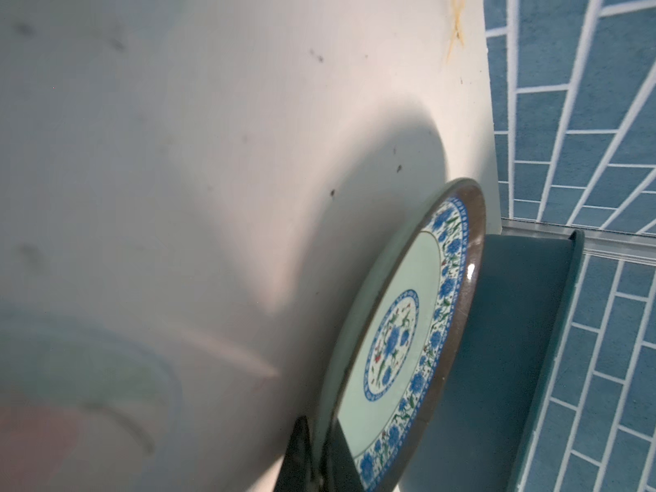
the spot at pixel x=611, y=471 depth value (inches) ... 16.6
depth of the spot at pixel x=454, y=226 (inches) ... 5.4
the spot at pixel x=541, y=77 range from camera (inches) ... 9.2
